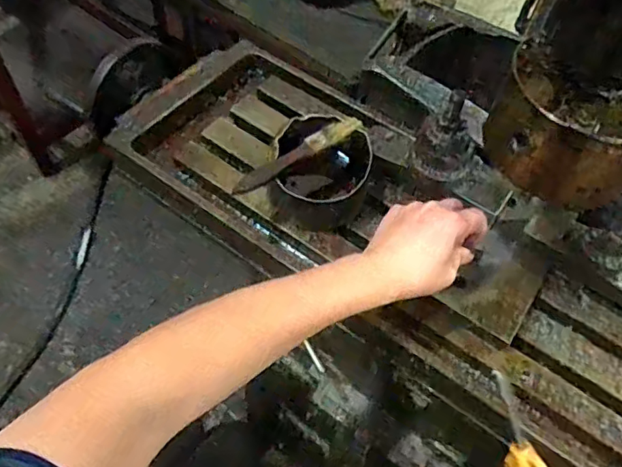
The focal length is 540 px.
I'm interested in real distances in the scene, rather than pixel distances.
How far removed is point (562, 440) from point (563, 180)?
228 millimetres

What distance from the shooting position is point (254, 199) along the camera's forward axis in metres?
0.564

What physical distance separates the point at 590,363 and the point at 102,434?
1.389 feet

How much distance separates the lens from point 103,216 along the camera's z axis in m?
1.599

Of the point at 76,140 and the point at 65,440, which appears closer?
the point at 65,440

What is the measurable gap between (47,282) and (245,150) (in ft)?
3.890

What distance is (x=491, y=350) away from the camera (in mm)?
485

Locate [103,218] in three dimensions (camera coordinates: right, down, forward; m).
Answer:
(-0.621, -0.046, 1.605)

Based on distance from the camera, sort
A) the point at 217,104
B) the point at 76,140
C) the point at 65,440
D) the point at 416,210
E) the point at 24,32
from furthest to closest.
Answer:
the point at 24,32 > the point at 76,140 > the point at 217,104 > the point at 416,210 > the point at 65,440

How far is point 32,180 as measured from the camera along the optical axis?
1.720 m

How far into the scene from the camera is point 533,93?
1.256 ft

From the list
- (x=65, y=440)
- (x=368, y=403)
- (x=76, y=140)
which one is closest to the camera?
(x=65, y=440)

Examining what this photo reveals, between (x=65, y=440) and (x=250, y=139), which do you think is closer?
(x=65, y=440)

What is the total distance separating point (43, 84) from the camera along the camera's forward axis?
2.200 metres

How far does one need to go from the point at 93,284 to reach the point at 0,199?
0.426m

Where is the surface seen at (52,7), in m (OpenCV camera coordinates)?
(-0.988, -0.861, 2.051)

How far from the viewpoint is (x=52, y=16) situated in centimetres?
207.1

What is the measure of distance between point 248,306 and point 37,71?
2.201 metres

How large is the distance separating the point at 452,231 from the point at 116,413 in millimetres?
279

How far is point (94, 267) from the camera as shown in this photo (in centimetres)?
157.6

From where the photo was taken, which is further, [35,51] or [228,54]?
[35,51]

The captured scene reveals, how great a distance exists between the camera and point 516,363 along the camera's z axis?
484mm

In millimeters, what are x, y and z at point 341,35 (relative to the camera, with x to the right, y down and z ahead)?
(92, -601, 1628)
